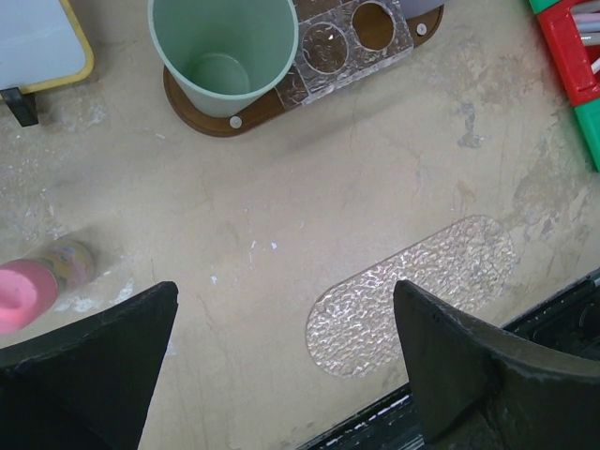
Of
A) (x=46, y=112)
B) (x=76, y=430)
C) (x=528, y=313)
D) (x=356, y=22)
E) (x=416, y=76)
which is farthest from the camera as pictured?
(x=528, y=313)

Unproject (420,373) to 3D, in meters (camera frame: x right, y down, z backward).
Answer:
(0.037, 0.046, -0.115)

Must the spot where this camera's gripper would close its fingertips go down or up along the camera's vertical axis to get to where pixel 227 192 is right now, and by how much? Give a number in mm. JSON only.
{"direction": "up", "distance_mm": 61}

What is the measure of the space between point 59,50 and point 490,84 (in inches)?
17.86

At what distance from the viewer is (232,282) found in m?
0.384

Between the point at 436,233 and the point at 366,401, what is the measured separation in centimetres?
22.1

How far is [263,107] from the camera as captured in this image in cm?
34.8

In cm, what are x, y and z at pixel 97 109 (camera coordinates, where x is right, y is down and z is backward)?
(-19.2, -11.0, -33.6)

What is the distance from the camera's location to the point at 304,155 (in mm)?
391

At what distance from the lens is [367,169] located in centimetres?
41.1

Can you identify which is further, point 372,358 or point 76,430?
point 372,358

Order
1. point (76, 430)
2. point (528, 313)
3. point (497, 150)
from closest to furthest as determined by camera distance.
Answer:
point (76, 430) < point (497, 150) < point (528, 313)

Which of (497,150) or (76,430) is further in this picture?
(497,150)

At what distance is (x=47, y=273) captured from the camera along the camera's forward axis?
0.820 feet

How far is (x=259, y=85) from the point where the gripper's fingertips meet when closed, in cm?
21.0

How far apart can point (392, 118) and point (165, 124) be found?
24.4 centimetres

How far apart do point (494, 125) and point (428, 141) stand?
96 millimetres

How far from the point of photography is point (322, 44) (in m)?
0.277

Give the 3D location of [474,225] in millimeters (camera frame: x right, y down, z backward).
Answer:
(214, -3, -456)

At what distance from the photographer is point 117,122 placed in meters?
0.341

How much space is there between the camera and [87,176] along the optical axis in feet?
1.110

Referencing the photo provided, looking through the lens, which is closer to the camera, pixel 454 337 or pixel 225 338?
pixel 454 337

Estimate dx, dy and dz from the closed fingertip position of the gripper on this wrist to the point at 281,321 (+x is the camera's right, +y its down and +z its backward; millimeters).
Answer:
(-17, 78, -254)

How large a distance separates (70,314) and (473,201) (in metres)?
0.463

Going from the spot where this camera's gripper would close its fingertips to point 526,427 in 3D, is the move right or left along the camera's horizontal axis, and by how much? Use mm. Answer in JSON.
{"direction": "right", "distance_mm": 47}

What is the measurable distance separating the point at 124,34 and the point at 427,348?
0.374 meters

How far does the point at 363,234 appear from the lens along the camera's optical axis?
1.371 feet
